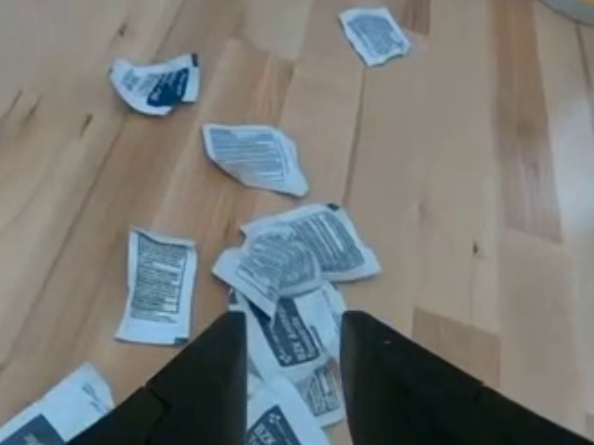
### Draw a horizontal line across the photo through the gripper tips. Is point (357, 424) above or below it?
In the photo, point (357, 424) is below the gripper tips.

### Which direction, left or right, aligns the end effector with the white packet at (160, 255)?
Left, judging by the image.

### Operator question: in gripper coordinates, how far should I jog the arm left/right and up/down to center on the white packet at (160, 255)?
Go 4.7 centimeters to the left and 3.8 centimeters down.

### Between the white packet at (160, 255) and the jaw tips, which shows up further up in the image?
The white packet at (160, 255) is further up in the image.

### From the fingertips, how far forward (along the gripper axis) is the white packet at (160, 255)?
Around 14.1 centimeters to go.

